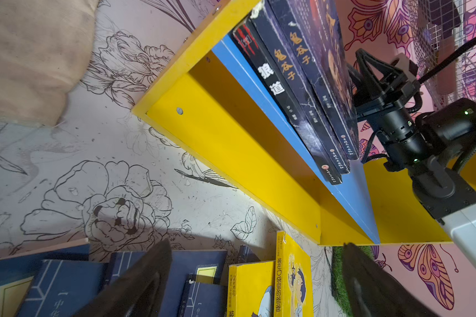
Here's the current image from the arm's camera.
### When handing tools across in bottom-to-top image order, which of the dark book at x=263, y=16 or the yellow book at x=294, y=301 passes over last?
the dark book

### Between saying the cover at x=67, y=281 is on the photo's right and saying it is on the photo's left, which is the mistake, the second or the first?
the first

